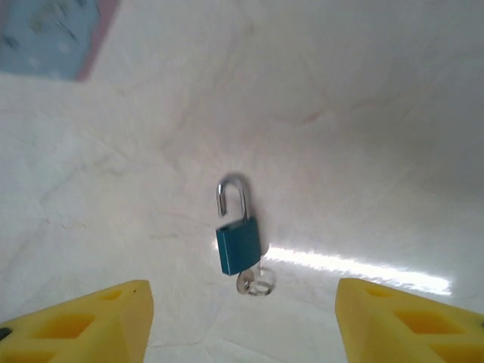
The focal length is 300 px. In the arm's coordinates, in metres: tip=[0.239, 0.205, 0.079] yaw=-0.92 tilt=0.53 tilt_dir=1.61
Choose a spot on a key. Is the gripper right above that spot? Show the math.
Key: at (256, 282)
Going straight down, the gripper lands at: (302, 227)
Error right in the image: about -0.026 m
Error up in the image: about -0.038 m
Image right, in the arm's axes = (cos(yaw), sin(yaw)) = (cos(-0.92), sin(-0.92)) = (0.606, -0.796)
Image up, in the arm's axes = (-sin(yaw), cos(yaw)) = (0.796, 0.606)
Move = error right * image right + error up * image up = -0.026 * (0.606, -0.796) + (-0.038) * (0.796, 0.606) = (-0.046, -0.002) m
Target = tip + move = (0.239, 0.205) + (-0.046, -0.002) = (0.193, 0.203) m
Length of the move = sqrt((-0.046)^2 + (-0.002)^2) = 0.046 m
Lined up (within 0.02 m)? 0.046 >= 0.02, so no
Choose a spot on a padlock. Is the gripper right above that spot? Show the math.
Padlock: at (238, 245)
Going straight down, the gripper lands at: (302, 227)
Error right in the image: about -0.029 m
Error up in the image: about -0.009 m
Image right, in the arm's axes = (cos(yaw), sin(yaw)) = (cos(-0.92), sin(-0.92)) = (0.606, -0.796)
Image up, in the arm's axes = (-sin(yaw), cos(yaw)) = (0.796, 0.606)
Move = error right * image right + error up * image up = -0.029 * (0.606, -0.796) + (-0.009) * (0.796, 0.606) = (-0.025, 0.018) m
Target = tip + move = (0.239, 0.205) + (-0.025, 0.018) = (0.214, 0.223) m
Length of the move = sqrt((-0.025)^2 + 0.018^2) = 0.031 m
Lined up (within 0.02 m)? 0.031 >= 0.02, so no
